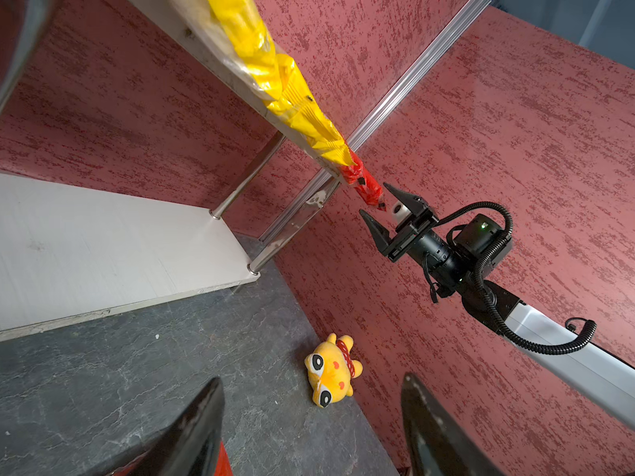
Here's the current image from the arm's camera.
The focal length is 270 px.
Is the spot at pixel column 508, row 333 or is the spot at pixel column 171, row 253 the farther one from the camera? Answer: the spot at pixel column 171, row 253
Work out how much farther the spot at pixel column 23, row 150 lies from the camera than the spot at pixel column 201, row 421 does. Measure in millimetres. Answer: 330mm
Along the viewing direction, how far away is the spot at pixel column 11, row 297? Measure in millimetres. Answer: 241mm
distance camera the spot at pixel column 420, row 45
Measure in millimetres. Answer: 752mm
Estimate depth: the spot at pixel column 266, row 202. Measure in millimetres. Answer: 840mm
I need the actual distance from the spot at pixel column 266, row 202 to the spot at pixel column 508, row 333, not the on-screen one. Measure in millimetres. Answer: 669mm
